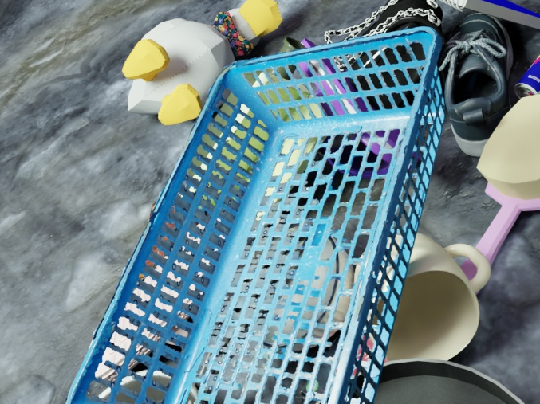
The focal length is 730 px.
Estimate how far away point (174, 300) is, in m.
0.735
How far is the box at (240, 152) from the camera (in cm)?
81.0
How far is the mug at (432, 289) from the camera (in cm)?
64.7
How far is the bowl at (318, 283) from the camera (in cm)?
69.9
